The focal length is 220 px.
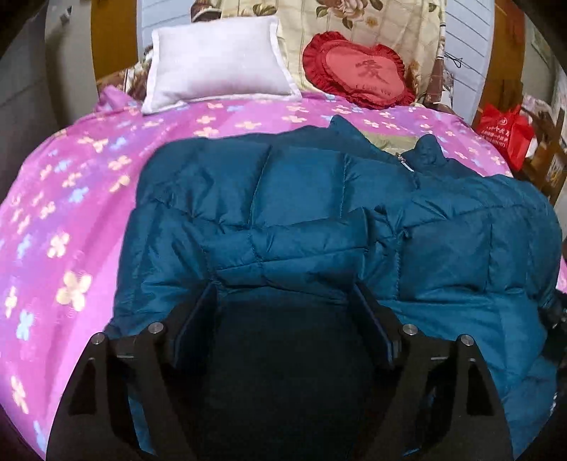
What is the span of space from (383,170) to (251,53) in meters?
0.556

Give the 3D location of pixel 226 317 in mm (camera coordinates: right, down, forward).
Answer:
(-28, 44, 104)

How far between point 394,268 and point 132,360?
14.0 centimetres

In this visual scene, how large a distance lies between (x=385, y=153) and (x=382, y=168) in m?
0.089

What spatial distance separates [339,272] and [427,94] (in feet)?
3.033

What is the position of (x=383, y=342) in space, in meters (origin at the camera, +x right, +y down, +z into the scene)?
(0.037, 0.039, 0.065)

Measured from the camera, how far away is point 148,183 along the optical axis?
13.1 cm

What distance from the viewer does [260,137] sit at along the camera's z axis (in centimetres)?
22.6

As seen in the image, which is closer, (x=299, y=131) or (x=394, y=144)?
(x=299, y=131)

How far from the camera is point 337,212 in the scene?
0.453ft

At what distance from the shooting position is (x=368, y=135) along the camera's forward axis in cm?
29.2

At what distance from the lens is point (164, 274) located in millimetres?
103

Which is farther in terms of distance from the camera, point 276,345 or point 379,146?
point 379,146

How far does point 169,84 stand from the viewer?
409 millimetres

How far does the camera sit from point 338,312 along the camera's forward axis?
0.355 ft

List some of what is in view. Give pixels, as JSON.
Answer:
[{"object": "pink floral bedspread", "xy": [71, 220]}]

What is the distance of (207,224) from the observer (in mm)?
127

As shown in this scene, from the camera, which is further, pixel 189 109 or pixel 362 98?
pixel 362 98
